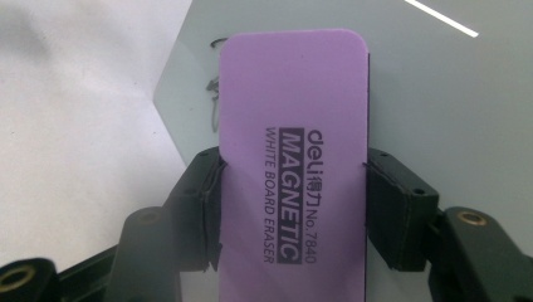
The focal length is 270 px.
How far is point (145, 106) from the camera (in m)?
0.225
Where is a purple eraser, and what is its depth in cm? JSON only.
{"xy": [294, 72], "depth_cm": 8.1}
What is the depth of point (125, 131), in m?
0.204
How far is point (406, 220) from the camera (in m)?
0.065
